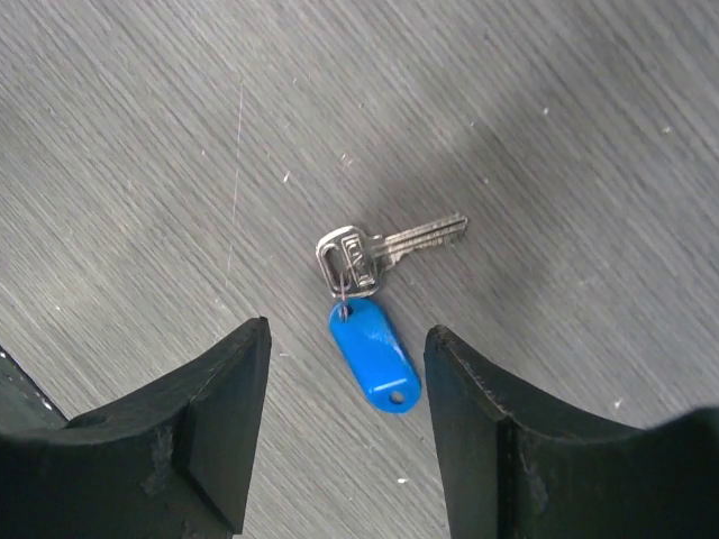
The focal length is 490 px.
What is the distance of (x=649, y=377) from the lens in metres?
0.156

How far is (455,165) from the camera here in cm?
15.3

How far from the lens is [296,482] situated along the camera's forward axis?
0.208m

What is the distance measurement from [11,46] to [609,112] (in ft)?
0.692

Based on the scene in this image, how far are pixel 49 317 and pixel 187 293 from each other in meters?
0.077

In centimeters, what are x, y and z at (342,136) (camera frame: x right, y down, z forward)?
(-0.6, -4.3, 15.9)

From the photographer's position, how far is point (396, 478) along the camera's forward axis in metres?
0.194

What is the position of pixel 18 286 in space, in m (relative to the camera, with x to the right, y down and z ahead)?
(-0.156, 0.008, 0.218)

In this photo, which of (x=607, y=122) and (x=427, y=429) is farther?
(x=427, y=429)

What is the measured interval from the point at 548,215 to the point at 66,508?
14.0 cm

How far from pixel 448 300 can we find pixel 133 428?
117 millimetres

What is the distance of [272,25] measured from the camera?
0.155 m

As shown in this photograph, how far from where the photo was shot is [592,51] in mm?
134

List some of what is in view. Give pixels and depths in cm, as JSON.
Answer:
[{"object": "silvery blade", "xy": [412, 238], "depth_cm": 16.2}]

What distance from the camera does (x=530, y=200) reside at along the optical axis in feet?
0.492

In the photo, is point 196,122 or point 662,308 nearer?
point 662,308

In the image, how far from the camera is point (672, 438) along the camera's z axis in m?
0.039

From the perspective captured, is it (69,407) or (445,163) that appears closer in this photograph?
(445,163)
